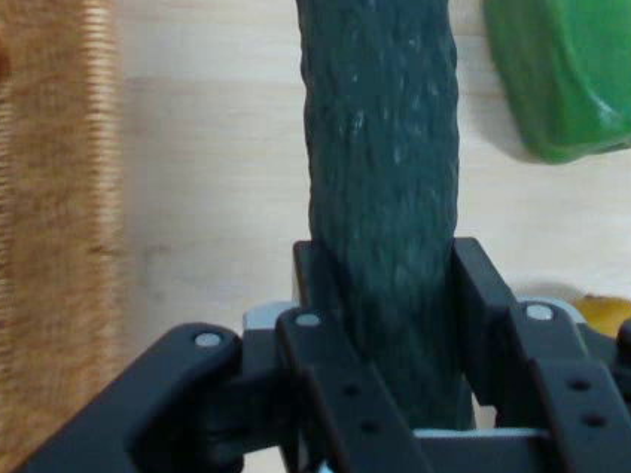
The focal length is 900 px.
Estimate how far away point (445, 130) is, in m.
0.181
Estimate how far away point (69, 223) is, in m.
0.334
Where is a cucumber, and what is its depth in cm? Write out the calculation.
Pixel: (380, 55)
Opposite edges: (306, 135), (456, 125)
Size in pixels = √((456 − 306)² + (135 − 125)²) = 150 px
True size ≈ 3.0 cm
Distance = focal length × true size / size in pixels = 900 × 3.0 / 150 = 18.0 cm
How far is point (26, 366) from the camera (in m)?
0.331
